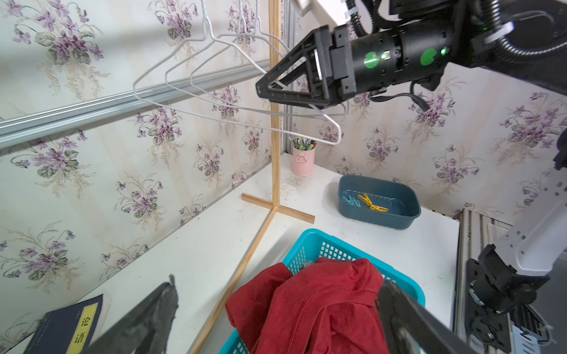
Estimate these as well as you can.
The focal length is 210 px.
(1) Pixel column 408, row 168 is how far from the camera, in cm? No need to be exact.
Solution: The camera is separated from pixel column 408, row 168 by 79 cm.
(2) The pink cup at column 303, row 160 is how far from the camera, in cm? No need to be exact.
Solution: The camera is separated from the pink cup at column 303, row 160 by 83 cm.
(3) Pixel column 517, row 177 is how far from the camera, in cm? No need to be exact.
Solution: The camera is separated from pixel column 517, row 177 by 62 cm.
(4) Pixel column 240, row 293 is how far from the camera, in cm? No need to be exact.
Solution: The camera is separated from pixel column 240, row 293 by 39 cm.
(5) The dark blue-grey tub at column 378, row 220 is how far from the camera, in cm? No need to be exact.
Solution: The camera is separated from the dark blue-grey tub at column 378, row 220 by 65 cm.
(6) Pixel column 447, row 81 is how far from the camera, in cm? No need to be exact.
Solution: The camera is separated from pixel column 447, row 81 by 62 cm.
